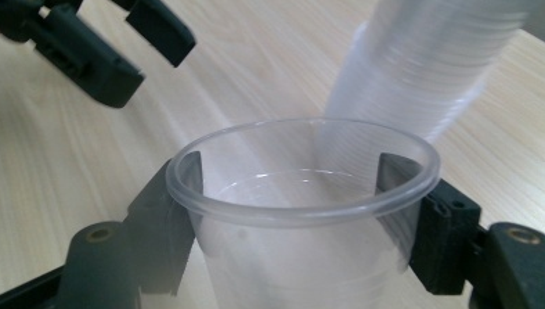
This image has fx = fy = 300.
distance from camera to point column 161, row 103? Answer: around 24.0 centimetres
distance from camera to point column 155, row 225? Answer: around 6.8 centimetres
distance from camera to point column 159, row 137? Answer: around 22.1 centimetres
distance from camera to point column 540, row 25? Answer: around 119.5 centimetres
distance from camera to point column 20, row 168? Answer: around 19.2 centimetres
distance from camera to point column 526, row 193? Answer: around 23.7 centimetres
